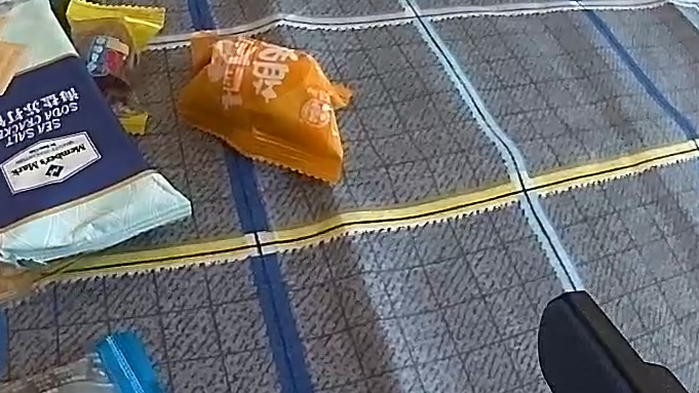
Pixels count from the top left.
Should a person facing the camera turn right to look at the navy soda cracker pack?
yes
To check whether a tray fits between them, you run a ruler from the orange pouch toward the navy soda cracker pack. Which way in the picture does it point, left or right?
left
